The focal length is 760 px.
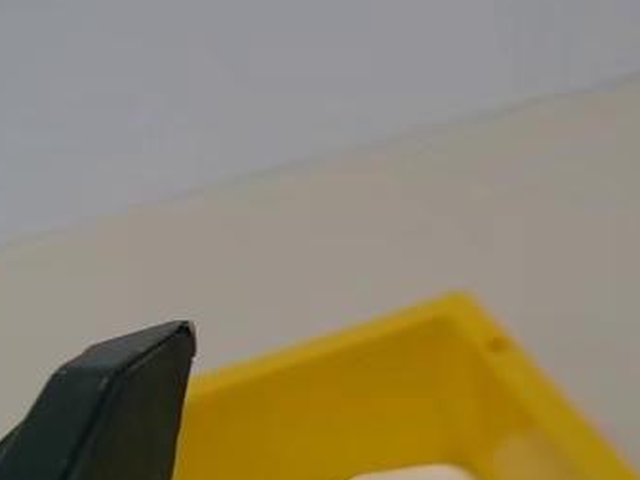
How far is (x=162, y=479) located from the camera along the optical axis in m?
0.087

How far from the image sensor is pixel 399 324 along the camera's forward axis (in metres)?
0.226

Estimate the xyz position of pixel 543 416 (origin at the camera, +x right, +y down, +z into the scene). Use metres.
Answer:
(0.058, 0.046, 0.189)

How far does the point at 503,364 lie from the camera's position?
20.8 cm

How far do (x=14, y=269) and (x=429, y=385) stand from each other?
0.366 meters

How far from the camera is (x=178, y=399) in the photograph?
0.310 feet

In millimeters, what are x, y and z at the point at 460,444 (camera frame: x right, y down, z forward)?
(45, 67, 238)

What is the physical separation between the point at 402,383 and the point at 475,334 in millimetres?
27

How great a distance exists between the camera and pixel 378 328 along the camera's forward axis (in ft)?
0.741

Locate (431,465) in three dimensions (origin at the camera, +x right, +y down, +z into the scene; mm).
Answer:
(36, 73, 236)

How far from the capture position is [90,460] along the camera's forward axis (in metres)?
0.066

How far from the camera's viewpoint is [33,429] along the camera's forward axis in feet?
0.227

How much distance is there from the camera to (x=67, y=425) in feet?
0.226

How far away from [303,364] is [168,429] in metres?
0.128

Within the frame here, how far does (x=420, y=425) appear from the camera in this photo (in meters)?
0.233
